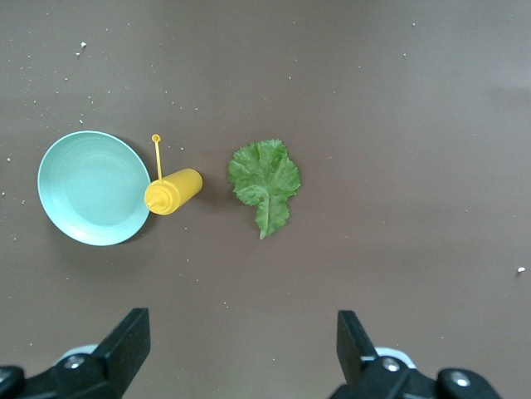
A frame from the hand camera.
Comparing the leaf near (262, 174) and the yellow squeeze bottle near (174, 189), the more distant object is the leaf.
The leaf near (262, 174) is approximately 10.8 centimeters in width.
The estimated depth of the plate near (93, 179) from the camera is 56.0 centimeters.
